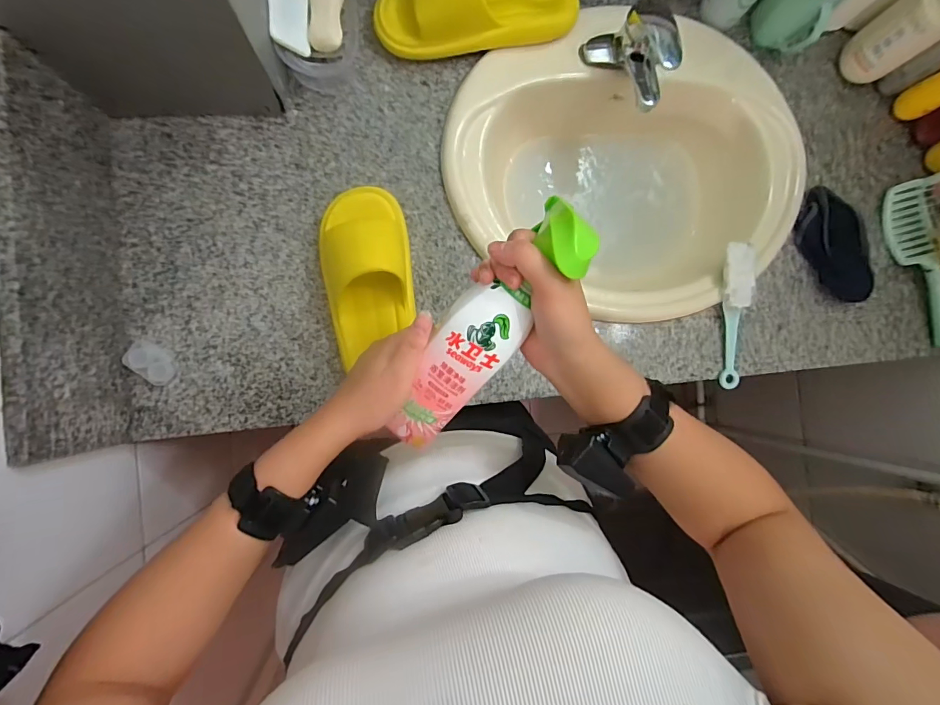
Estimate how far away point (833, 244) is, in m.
0.63
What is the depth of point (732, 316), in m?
0.63
